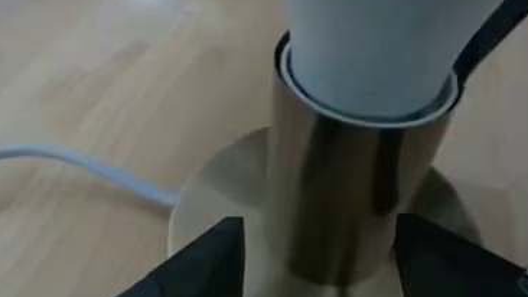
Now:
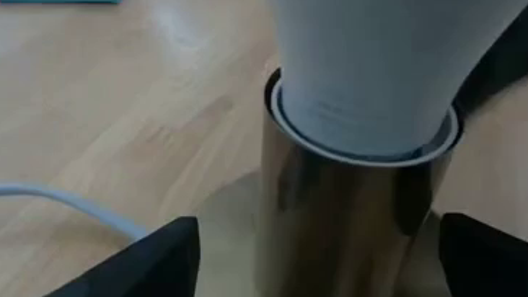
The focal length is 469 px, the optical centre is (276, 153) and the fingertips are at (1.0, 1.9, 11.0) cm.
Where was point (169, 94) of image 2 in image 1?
[85, 39]
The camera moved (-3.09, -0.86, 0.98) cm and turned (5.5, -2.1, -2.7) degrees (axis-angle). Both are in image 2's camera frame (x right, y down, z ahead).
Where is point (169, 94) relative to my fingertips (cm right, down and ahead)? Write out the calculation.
Same point in image 1: (85, 39)
Lens distortion: small
Without the rotation = (85, 39) rotated by (-5.5, 2.1, 2.7) degrees = (112, 79)
Shift in x = 112 − 169 = -57 px
Pixels from centre = 112 − 276 = -164 px
Depth = (focal length × move right − pixels from centre × move ahead) ÷ shift = (469 × (-3.09) − (-164) × 0.98) ÷ (-57) = (-1449.21 − (-160.72)) ÷ (-57) = -1288.49 ÷ (-57) = 22.6 cm
Right of the camera = (x − centre x) × depth ÷ focal length = (169 − 276) × 22.6 ÷ 469 = -5.2 cm
Down from the camera = (y − centre y) × depth ÷ focal length = (94 − 153) × 22.6 ÷ 469 = -2.8 cm
From the fingertips = (right, down, depth) − fingertips = (-5.2, -2.8, 22.6) − (1.0, 1.9, 11.0) = (-6.2, -4.7, 11.6) cm
Between the fingers? no
